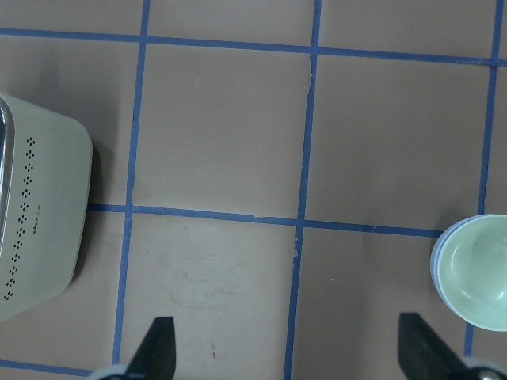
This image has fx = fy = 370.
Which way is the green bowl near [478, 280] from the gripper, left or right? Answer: right
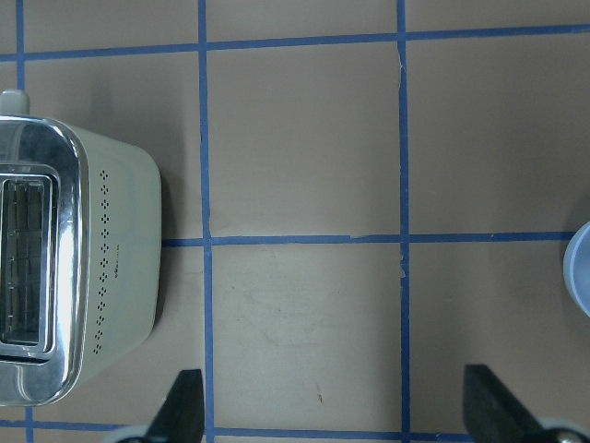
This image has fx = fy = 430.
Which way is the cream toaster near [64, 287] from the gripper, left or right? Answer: left
